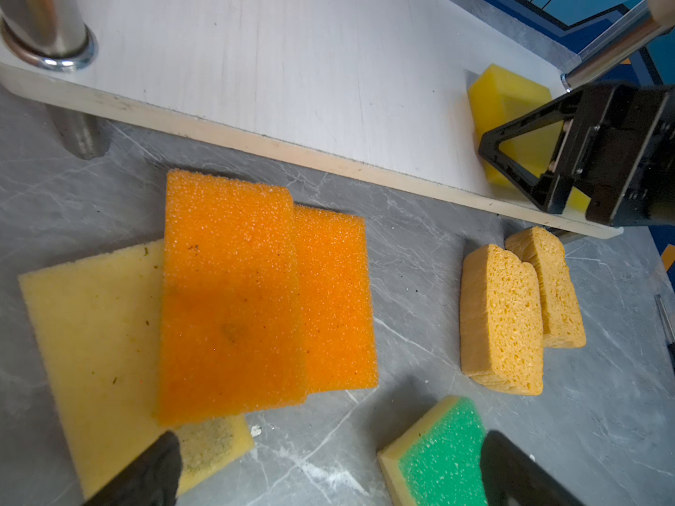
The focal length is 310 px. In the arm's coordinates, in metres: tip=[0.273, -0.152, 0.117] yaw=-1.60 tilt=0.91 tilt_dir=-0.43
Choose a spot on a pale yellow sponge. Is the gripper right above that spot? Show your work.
Pale yellow sponge: pixel (101, 336)
Where the gripper would land: (248, 424)
Error right in the picture ≈ -0.076 m
Error up in the picture ≈ 0.040 m
Picture right, in the arm's axes = (cos(yaw), sin(yaw)) = (cos(-1.60), sin(-1.60)) = (-0.029, -1.000)
Picture up, in the arm's axes = (-sin(yaw), cos(yaw)) = (1.000, -0.029)
Move = error right × picture right + error up × picture up = -0.076 × (-0.029, -1.000) + 0.040 × (1.000, -0.029) = (0.042, 0.075) m
New position = tip + move = (0.273, -0.152) + (0.042, 0.075) = (0.315, -0.077) m
Length of the move = √(0.042² + 0.075²) = 0.086 m
Lined up (within 0.02 m)? 0.086 ≥ 0.02, so no
